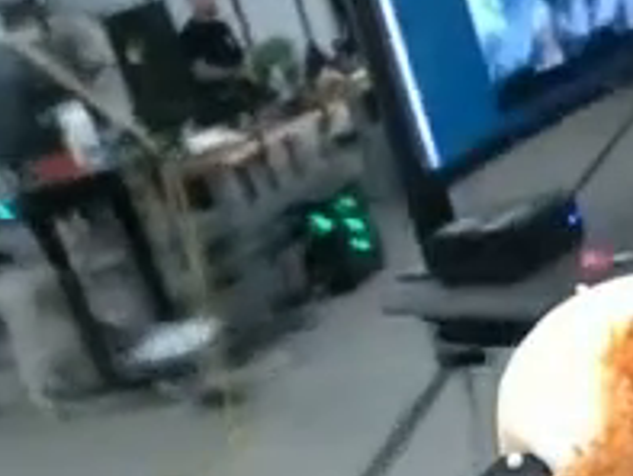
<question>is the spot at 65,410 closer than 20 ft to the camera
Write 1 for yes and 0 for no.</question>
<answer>1</answer>
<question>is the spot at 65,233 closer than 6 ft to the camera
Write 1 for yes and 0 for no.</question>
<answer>0</answer>
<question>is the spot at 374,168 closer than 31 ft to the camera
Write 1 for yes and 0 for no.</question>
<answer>1</answer>
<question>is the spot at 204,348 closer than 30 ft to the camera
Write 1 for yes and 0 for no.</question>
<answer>1</answer>
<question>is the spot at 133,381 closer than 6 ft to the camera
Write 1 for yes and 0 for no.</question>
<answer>0</answer>
